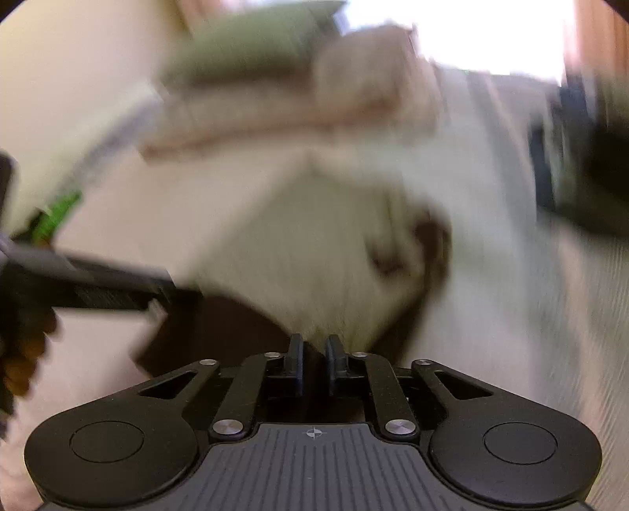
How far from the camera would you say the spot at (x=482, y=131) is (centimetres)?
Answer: Approximately 35.3 cm.
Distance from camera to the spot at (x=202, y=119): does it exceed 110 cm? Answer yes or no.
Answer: No.
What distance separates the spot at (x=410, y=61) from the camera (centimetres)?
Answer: Approximately 37.4 cm.
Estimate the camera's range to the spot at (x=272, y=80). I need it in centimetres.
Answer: Approximately 47.4 cm.
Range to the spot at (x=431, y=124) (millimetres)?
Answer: Approximately 391 mm.
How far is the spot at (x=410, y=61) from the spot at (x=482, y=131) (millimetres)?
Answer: Approximately 169 mm.
